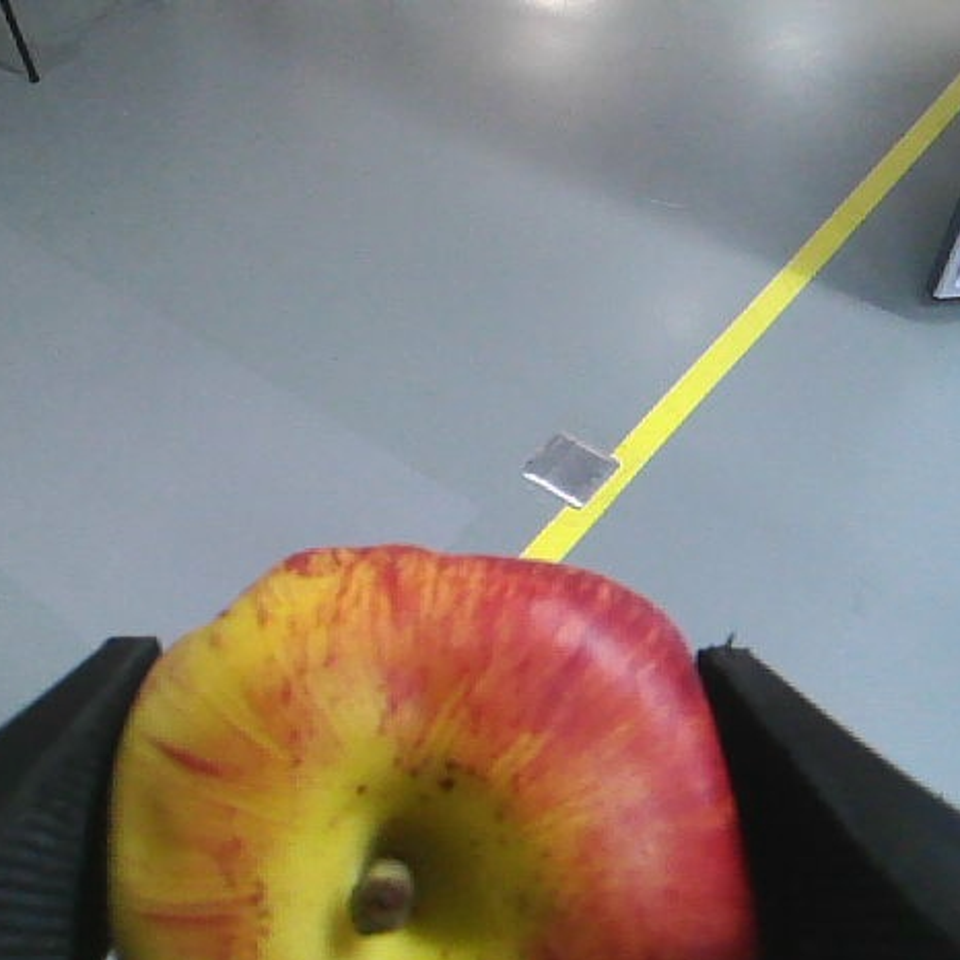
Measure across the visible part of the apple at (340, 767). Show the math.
Real span ~ 5.9 cm
Edges: (116, 767), (724, 767)
Span in pixels = 724 - 116 = 608 px
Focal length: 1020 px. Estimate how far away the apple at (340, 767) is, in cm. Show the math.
Depth = focal length * real span / span in pixels = 1020 * 5.9 / 608 = 9.9 cm
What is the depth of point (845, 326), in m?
1.75
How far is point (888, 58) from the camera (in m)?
2.27
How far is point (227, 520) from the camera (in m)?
1.60
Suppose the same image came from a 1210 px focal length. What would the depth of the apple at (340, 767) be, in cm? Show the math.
Depth = focal length * real span / span in pixels = 1210 * 5.9 / 608 = 11.7 cm
